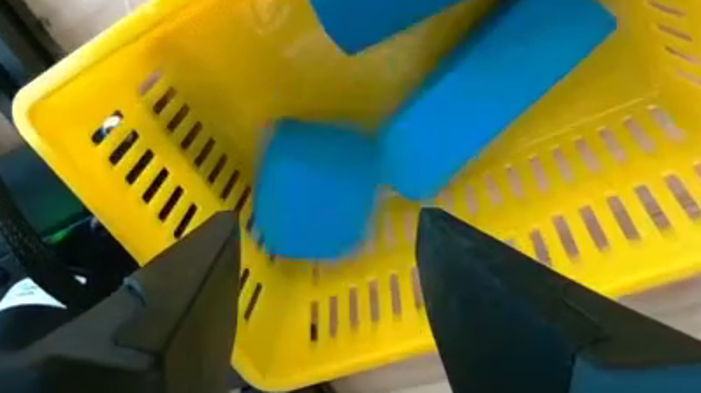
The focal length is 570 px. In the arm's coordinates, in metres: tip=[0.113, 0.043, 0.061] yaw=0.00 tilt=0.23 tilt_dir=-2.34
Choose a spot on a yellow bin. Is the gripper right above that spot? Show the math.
Yellow bin: at (659, 178)
Spot straight below the gripper: (357, 78)
Offset right in the picture ≈ 0.081 m
Offset up in the picture ≈ -0.011 m
Picture right, in the arm's axes = (cos(yaw), sin(yaw)) = (cos(0.00), sin(0.00)) = (1.000, 0.000)
Picture up, in the arm's axes = (-sin(yaw), cos(yaw)) = (0.000, 1.000)
Move = offset right × picture right + offset up × picture up = 0.081 × (1.000, 0.000) + (-0.011) × (0.000, 1.000) = (0.081, -0.011) m
New position = tip + move = (0.113, 0.043) + (0.081, -0.011) = (0.194, 0.032) m
Distance to move = √(0.081² + (-0.011)²) = 0.082 m
Lined up (within 0.02 m)? 0.082 ≥ 0.02, so no
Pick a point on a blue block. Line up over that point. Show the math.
Blue block: at (547, 27)
Spot straight below the gripper: (357, 78)
Offset right in the picture ≈ 0.047 m
Offset up in the picture ≈ 0.025 m
Picture right, in the arm's axes = (cos(yaw), sin(yaw)) = (cos(0.00), sin(0.00)) = (1.000, 0.000)
Picture up, in the arm's axes = (-sin(yaw), cos(yaw)) = (0.000, 1.000)
Move = offset right × picture right + offset up × picture up = 0.047 × (1.000, 0.000) + 0.025 × (0.000, 1.000) = (0.047, 0.025) m
New position = tip + move = (0.113, 0.043) + (0.047, 0.025) = (0.160, 0.068) m
Distance to move = √(0.047² + 0.025²) = 0.053 m
Already lined up (within 0.02 m)? 0.053 ≥ 0.02, so no
